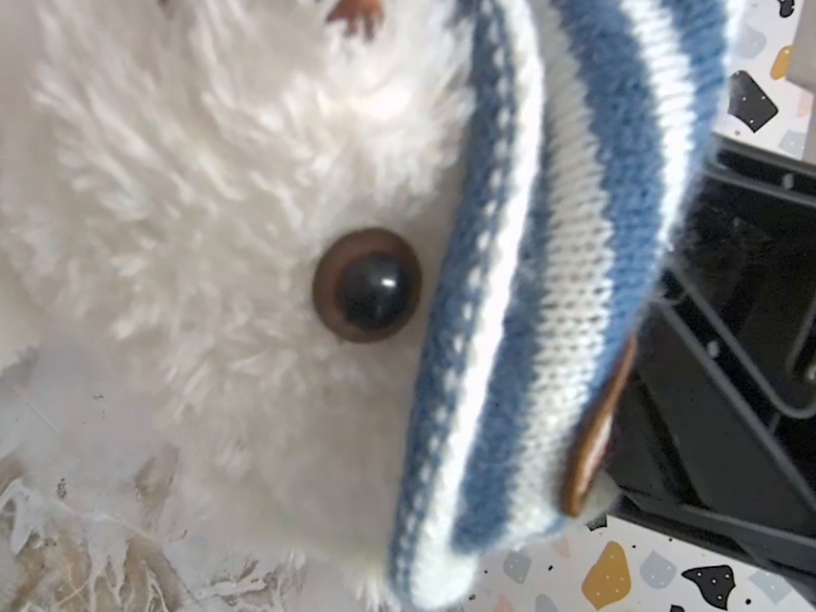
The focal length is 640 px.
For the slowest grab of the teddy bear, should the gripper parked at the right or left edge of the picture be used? right
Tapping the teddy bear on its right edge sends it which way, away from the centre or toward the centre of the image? away from the centre
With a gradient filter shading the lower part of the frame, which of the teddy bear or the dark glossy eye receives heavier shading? the dark glossy eye
